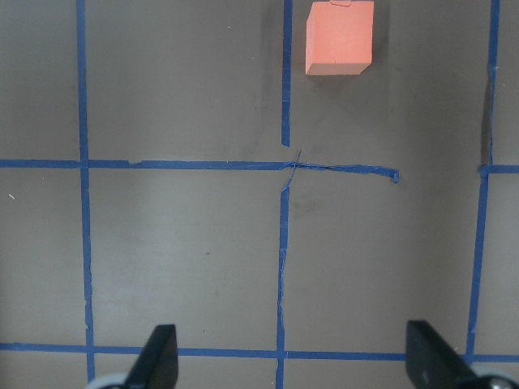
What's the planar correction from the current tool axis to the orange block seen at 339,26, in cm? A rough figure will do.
Shift 6 cm to the right and 20 cm up.

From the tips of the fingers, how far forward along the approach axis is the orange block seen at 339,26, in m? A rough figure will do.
Around 0.24 m forward.

